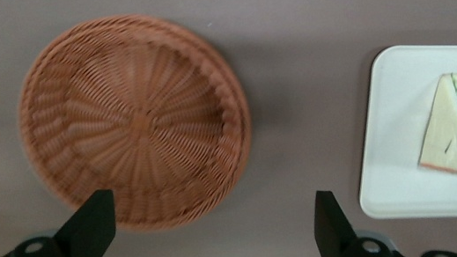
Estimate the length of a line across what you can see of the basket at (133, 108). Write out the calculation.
Physical span ≈ 29.0 cm
Opposite edges: (27, 74), (244, 167)
Apparent span = sqrt((244 - 27)^2 + (167 - 74)^2) = 236 px
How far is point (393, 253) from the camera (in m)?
0.103
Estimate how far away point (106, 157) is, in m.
0.490
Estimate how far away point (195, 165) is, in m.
0.492
